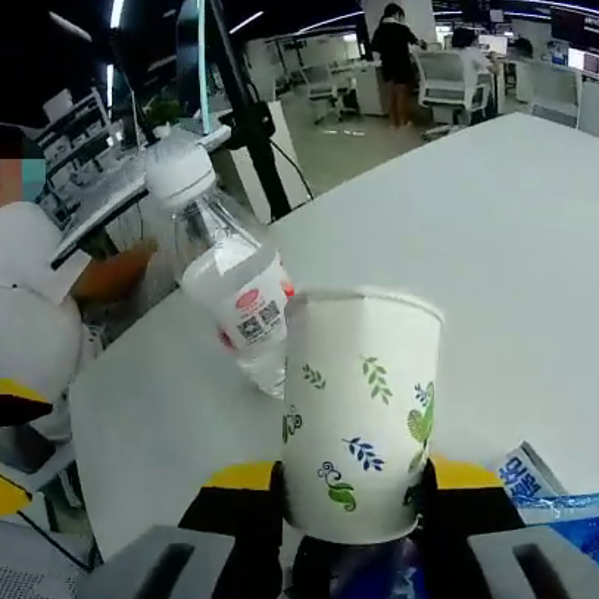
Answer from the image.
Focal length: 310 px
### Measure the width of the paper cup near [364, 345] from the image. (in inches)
1.9in

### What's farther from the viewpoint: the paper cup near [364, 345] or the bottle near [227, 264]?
the bottle

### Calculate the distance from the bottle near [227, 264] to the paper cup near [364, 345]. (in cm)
8.4cm

